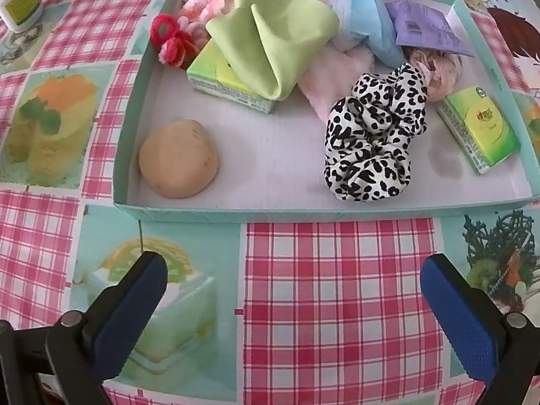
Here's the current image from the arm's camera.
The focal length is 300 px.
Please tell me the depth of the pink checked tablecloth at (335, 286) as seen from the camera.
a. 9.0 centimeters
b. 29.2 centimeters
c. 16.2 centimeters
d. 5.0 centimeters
c
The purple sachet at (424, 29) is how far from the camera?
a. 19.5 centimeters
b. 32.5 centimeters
a
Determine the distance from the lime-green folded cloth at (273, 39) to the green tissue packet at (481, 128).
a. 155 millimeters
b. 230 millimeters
a
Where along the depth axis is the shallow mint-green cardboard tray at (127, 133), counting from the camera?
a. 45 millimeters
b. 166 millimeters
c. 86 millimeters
b
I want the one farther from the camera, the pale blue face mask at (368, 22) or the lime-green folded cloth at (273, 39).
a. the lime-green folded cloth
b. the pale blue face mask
b
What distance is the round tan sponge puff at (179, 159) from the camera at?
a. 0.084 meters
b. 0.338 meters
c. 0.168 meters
c
